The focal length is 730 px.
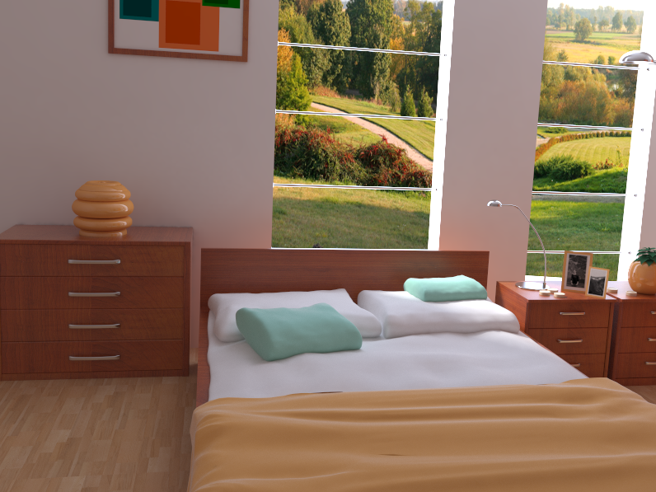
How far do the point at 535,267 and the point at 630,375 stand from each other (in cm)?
264

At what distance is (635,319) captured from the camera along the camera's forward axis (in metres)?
3.37

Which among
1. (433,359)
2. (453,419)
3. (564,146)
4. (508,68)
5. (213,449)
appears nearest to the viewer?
(213,449)

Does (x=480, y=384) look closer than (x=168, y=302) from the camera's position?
Yes

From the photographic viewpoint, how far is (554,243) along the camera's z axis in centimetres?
596

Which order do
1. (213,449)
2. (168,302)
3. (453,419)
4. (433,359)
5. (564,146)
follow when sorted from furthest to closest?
(564,146) > (168,302) > (433,359) > (453,419) > (213,449)

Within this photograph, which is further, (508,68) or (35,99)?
(508,68)

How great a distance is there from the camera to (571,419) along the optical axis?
2.16 metres

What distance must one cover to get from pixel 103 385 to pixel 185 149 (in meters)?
1.16

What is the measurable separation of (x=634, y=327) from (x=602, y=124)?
2.82 meters

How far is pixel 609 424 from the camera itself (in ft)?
6.94

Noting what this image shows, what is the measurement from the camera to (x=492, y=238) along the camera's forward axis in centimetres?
393

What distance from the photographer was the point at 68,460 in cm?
255

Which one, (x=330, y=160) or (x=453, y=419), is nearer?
(x=453, y=419)

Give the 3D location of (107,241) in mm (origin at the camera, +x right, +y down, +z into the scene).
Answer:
(-950, -23, 3208)

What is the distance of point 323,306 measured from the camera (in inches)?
117

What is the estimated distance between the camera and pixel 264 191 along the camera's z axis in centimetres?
369

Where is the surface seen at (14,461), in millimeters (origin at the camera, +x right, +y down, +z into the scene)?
(-1052, 722, 2540)

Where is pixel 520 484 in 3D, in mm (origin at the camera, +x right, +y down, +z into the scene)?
(477, 592, 1808)

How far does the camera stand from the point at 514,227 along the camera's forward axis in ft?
12.9

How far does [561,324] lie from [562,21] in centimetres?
327

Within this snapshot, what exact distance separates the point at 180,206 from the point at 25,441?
1.35 meters

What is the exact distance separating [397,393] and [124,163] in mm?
1927
